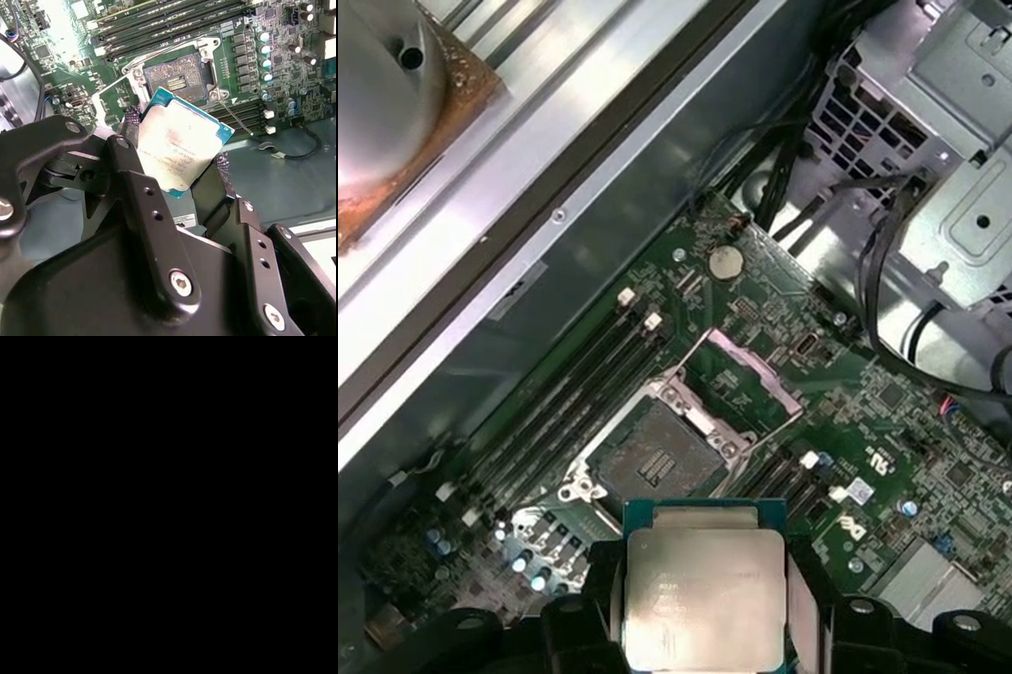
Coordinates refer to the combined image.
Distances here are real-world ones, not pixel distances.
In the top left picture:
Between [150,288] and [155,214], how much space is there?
23 millimetres

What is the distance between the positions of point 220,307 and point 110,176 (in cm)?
5.3

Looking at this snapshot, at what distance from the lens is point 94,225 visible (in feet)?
0.317

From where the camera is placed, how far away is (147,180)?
9.1cm

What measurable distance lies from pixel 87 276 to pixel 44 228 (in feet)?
0.926

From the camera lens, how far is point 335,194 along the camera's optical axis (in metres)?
0.242

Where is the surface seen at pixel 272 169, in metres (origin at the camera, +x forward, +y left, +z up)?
(0.292, -0.107, -0.001)

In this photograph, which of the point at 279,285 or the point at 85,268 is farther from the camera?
the point at 279,285

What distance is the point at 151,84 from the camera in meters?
0.293

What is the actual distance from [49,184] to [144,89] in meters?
0.217

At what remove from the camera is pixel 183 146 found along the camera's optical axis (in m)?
0.143

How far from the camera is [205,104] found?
31.0cm

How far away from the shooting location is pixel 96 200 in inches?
4.24

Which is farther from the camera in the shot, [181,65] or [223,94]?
[223,94]

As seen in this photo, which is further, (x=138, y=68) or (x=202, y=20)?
(x=138, y=68)

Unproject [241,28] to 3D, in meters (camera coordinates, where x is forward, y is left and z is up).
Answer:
(0.268, -0.070, 0.134)

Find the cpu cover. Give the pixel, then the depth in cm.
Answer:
[112, 96], 30.3 cm

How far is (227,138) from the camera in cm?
14.5
